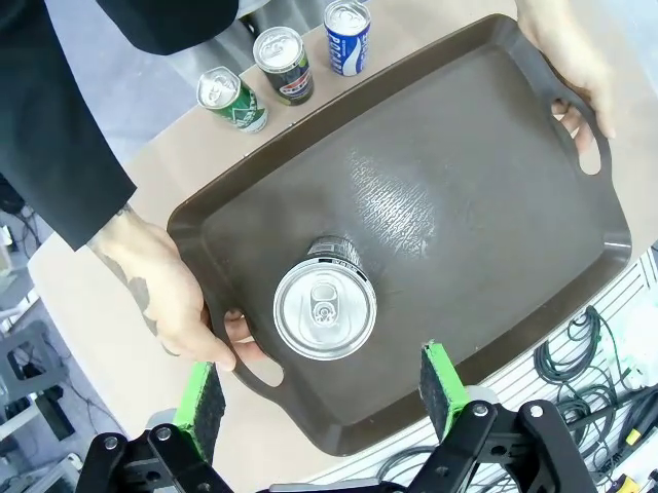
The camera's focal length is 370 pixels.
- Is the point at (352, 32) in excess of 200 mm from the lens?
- Yes.
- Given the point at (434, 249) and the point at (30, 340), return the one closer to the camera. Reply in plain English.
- The point at (434, 249), by the look of it.
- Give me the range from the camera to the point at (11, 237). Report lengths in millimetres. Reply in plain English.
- About 1421 mm from the camera.
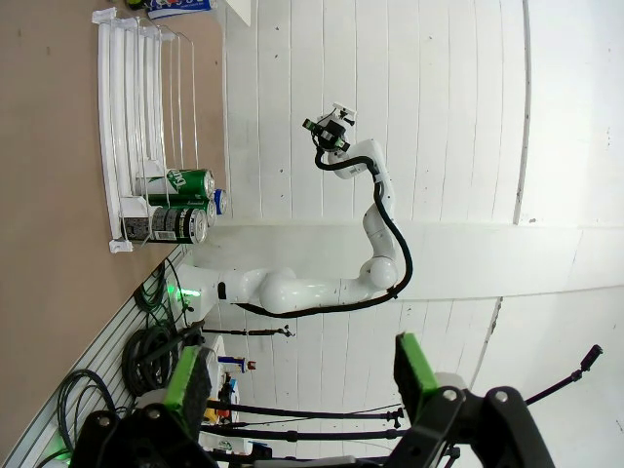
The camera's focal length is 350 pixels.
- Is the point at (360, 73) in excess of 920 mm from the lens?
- Yes.
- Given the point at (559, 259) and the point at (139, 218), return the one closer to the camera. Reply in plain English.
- The point at (139, 218), by the look of it.
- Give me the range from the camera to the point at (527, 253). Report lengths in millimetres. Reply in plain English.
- About 2277 mm from the camera.
